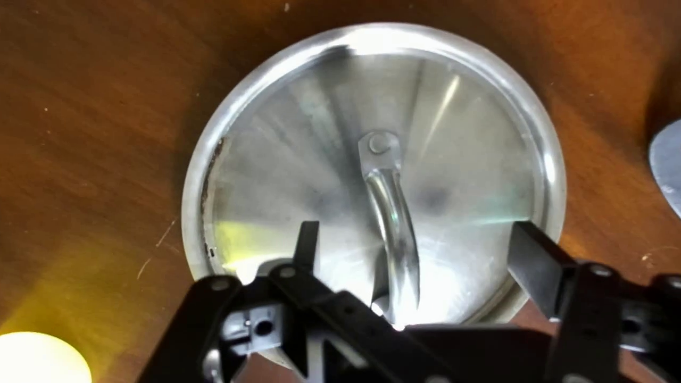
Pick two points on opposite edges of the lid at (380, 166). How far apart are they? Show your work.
Actual size: about 17.8 cm
Endpoints: (205, 130), (564, 205)
Apparent size = sqrt((564 - 205)^2 + (205 - 130)^2) = 367 px
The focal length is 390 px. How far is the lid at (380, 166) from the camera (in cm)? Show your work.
Distance from the camera = focal length * actual size / apparent size = 390 * 17.8 / 367 = 18.9 cm
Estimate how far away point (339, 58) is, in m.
0.168
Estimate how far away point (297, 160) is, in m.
0.181
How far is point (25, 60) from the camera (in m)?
0.162
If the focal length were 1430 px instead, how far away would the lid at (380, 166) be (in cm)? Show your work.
Distance from the camera = focal length * actual size / apparent size = 1430 * 17.8 / 367 = 69.4 cm
